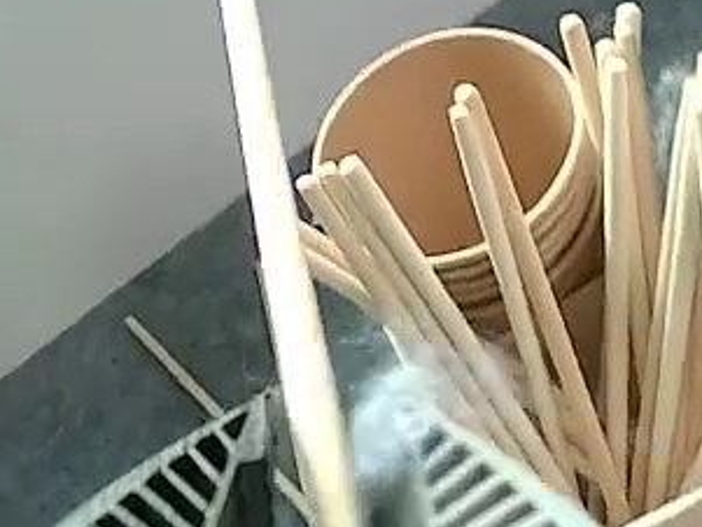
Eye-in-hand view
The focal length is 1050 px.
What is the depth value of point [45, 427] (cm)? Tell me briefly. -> 51.9 cm or so.
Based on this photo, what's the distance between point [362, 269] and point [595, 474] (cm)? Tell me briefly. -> It comes to 8.9 cm.
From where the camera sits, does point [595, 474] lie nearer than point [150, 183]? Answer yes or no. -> yes
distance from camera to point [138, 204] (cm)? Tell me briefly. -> 52.8 cm.
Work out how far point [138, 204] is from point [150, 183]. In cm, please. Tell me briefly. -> Estimated: 1.3 cm.
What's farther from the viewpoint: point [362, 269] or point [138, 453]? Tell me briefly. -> I'd go with point [138, 453].
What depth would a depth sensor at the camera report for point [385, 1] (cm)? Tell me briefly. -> Looks like 52.5 cm.
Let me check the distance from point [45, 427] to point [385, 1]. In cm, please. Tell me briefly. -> They're about 27.2 cm apart.
